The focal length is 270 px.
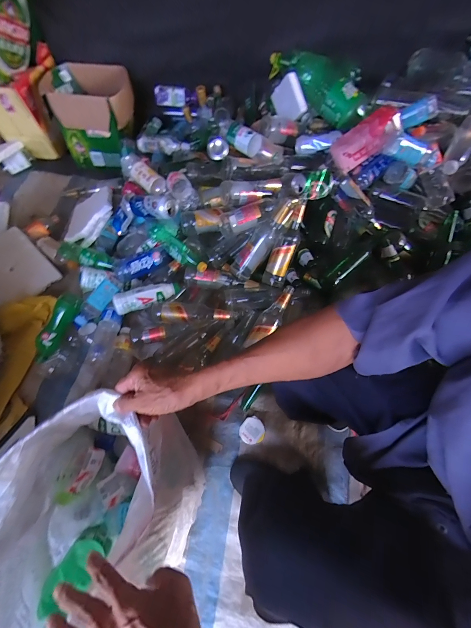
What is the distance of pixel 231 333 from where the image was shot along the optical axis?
85.2cm

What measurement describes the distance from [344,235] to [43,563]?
1.111 m

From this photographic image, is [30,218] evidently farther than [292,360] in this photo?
Yes

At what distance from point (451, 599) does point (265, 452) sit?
1.582 feet

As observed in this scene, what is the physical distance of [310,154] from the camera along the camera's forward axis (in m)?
0.860

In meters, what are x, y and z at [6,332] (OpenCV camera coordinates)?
(-0.729, 0.059, 0.861)

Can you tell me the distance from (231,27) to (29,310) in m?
1.174

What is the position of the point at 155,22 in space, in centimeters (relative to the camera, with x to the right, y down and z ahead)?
(-28.0, -102.7, 95.2)

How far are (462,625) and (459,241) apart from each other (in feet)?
2.860

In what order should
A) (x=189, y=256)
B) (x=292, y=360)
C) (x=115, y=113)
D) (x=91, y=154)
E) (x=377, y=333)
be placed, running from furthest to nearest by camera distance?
(x=91, y=154), (x=115, y=113), (x=189, y=256), (x=292, y=360), (x=377, y=333)

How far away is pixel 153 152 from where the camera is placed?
109.5cm

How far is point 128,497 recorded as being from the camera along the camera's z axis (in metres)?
0.618

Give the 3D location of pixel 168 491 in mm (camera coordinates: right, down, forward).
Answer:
(-125, 331, 505)

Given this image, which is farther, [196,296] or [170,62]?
[170,62]

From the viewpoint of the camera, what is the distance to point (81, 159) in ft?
3.802

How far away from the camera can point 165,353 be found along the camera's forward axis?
821mm

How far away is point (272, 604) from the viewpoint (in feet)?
0.914

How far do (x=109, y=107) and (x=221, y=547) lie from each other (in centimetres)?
141.7

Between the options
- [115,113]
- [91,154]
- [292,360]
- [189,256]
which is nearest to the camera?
[292,360]

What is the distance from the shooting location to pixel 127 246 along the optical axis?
93.0cm

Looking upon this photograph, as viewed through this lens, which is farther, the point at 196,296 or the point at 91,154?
the point at 91,154

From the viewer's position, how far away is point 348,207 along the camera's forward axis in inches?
33.28

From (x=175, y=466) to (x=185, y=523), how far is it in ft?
0.362
